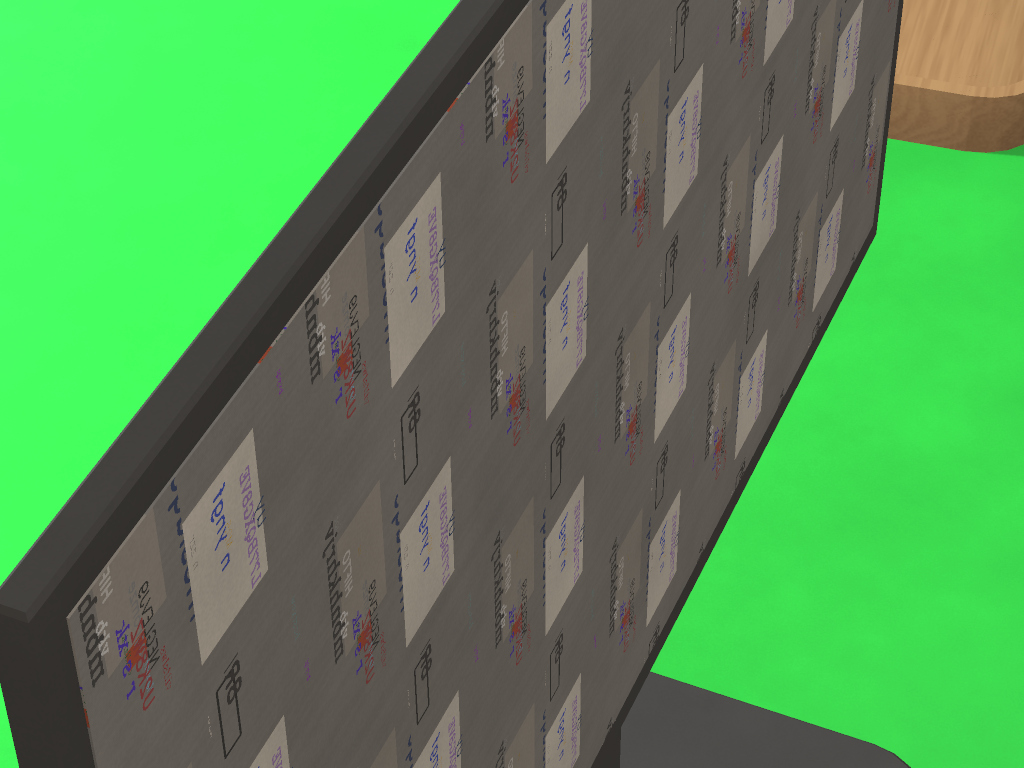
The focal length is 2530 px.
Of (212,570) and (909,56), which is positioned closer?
(212,570)

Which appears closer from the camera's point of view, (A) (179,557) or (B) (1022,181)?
(A) (179,557)

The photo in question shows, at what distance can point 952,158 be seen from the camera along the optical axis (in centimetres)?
115.3

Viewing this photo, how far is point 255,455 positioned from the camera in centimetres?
44.4

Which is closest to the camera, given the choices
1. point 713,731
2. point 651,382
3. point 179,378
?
point 179,378

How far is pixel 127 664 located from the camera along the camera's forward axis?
0.418m

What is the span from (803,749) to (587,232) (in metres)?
0.351

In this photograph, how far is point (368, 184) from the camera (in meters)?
0.460

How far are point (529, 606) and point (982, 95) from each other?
0.572 meters

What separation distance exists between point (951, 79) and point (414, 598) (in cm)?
70.8

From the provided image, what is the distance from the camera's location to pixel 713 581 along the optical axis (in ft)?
3.163

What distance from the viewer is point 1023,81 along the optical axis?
3.749ft

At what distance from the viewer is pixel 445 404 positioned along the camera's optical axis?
1.746ft

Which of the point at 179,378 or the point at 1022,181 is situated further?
the point at 1022,181

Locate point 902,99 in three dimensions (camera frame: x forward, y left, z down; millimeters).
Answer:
(1147, -177, -129)

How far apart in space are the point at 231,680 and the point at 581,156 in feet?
0.548

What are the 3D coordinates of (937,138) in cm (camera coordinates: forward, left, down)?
(115.6, -19.4, -11.2)

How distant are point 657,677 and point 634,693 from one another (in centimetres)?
14.4

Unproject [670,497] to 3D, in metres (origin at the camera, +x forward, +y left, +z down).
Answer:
(0.745, -0.047, 0.033)

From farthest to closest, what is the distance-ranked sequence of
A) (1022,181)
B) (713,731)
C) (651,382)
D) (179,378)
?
(1022,181), (713,731), (651,382), (179,378)

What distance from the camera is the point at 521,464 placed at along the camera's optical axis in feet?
1.953

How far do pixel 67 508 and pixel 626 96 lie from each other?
235 mm

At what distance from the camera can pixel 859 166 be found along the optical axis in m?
0.872
